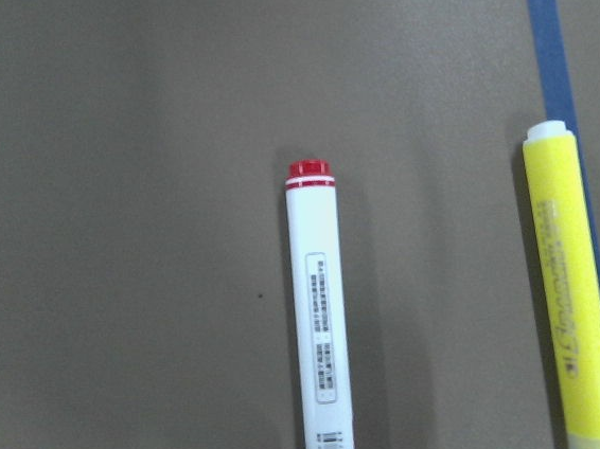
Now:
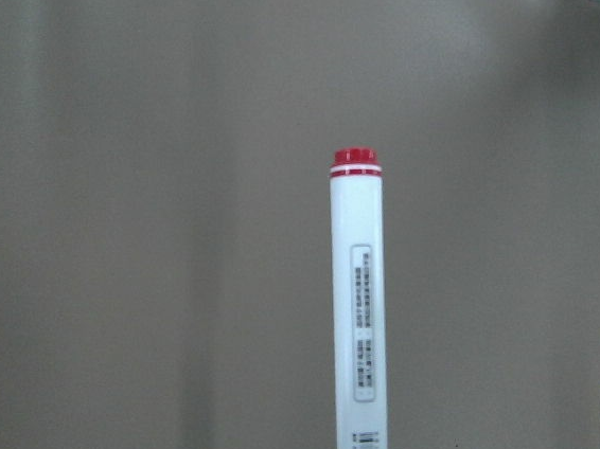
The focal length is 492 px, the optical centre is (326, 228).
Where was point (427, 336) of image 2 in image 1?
[185, 115]
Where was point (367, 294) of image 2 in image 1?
moved
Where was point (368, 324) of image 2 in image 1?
moved
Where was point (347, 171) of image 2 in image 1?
moved
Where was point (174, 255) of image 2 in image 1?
out of view
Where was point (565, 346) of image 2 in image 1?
[434, 100]
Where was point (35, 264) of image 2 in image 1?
out of view
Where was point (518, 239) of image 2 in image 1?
out of view
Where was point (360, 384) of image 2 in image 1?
moved
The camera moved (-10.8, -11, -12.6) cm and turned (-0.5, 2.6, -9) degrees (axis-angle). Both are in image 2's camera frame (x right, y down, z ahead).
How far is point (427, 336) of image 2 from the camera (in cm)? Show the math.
In image 1: (185, 115)
Lens distortion: small
With the camera's turn undone = (185, 115) rotated by (0.5, -2.6, 9) degrees = (180, 86)
Shift in y = 86 - 336 = -250 px
Pixels from centre = 86 - 228 = -142 px
Depth = (focal length · move down - pixels from centre · move ahead) / shift = (492 · (-11) - (-142) · (-12.6)) / (-250) = (-5412 - 1789.2) / (-250) = -7201.2 / (-250) = 28.8 cm
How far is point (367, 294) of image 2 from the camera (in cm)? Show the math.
In image 1: it moved, so can't triangulate
Depth by eye ≈ 13.0 cm
